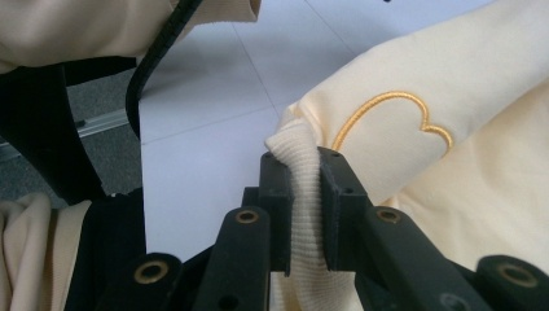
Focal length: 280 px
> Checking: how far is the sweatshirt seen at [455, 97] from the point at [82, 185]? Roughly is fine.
43 centimeters
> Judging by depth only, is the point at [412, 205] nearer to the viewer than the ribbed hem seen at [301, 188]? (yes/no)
no
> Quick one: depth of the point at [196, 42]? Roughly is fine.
29 centimeters
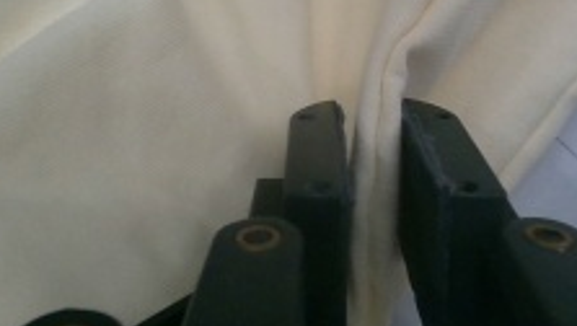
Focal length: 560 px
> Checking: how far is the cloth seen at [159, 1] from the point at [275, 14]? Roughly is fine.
3 centimeters
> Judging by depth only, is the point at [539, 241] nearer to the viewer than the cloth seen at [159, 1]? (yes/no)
yes
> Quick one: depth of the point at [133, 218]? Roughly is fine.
11 centimeters
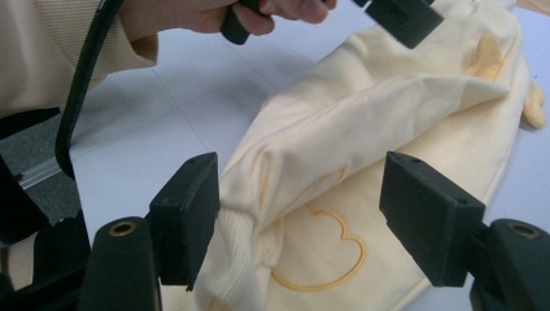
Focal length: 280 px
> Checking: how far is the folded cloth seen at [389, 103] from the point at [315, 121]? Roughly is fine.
5 centimeters
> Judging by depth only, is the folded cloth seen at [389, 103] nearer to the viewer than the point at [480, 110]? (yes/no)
yes
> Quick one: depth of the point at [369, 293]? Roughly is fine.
16 centimeters
